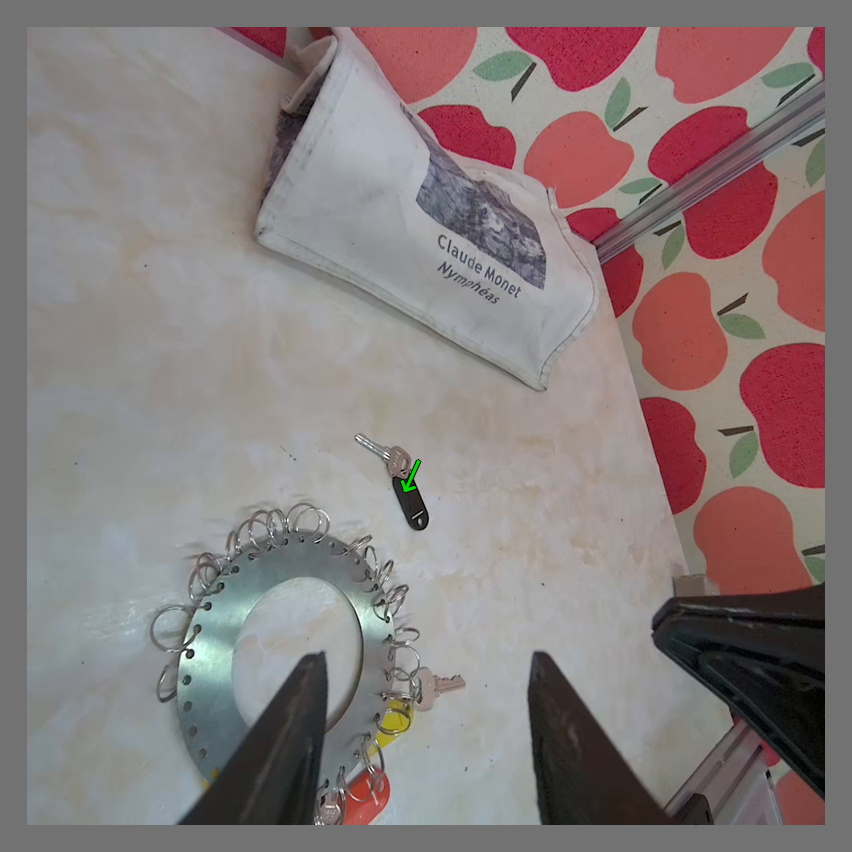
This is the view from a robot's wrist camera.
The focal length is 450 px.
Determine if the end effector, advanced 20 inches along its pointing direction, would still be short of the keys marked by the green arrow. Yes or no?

no

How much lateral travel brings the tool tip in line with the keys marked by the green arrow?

left 0.5 inches

